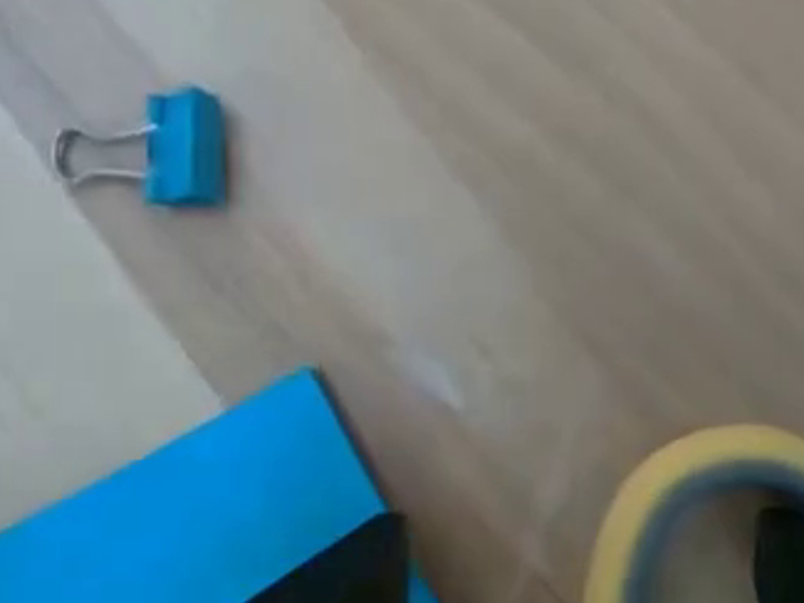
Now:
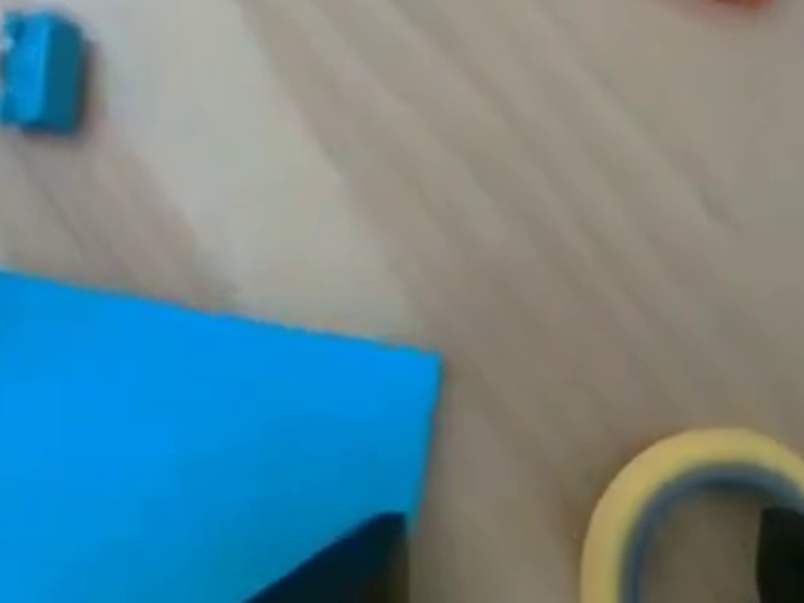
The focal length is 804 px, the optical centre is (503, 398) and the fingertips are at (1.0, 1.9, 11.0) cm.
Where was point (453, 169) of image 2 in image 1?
[594, 185]
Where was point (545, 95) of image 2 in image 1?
[686, 98]
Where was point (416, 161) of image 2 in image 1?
[555, 183]
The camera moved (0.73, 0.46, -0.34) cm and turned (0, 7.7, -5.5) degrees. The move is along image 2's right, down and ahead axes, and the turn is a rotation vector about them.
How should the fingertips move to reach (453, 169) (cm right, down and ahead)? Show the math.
In image 1: (594, 185)
Lens distortion: small
Without the rotation = (594, 185) rotated by (0, -7.7, 5.5) degrees = (506, 191)
Shift in x = 506 - 453 = 53 px
Pixels from centre = 506 - 503 = 3 px
Depth = (focal length * move right - pixels from centre * move ahead) / shift = (804 * 0.73 - 3 * (-0.34)) / 53 = (586.92 - (-1.02)) / 53 = 587.94 / 53 = 11.1 cm
Right of the camera = (x - centre x) * depth / focal length = (453 - 503) * 11.1 / 804 = -0.7 cm
Down from the camera = (y - centre y) * depth / focal length = (169 - 398) * 11.1 / 804 = -3.2 cm
From the fingertips = (right, down, depth) - fingertips = (-0.7, -3.2, 11.1) - (1.0, 1.9, 11.0) = (-1.7, -5.1, 0.1) cm
Between the fingers? no
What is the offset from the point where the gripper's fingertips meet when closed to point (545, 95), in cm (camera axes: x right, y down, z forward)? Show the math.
In image 1: (686, 98)
Lens distortion: small
Without the rotation = (686, 98) rotated by (0, -7.7, 5.5) degrees = (602, 118)
Shift in x = 602 - 545 = 57 px
Pixels from centre = 602 - 503 = 99 px
Depth = (focal length * move right - pixels from centre * move ahead) / shift = (804 * 0.73 - 99 * (-0.34)) / 57 = (586.92 - (-33.66)) / 57 = 620.58 / 57 = 10.9 cm
Right of the camera = (x - centre x) * depth / focal length = (545 - 503) * 10.9 / 804 = 0.6 cm
Down from the camera = (y - centre y) * depth / focal length = (95 - 398) * 10.9 / 804 = -4.1 cm
From the fingertips = (right, down, depth) - fingertips = (0.6, -4.1, 10.9) - (1.0, 1.9, 11.0) = (-0.4, -6.0, -0.1) cm
Between the fingers? no
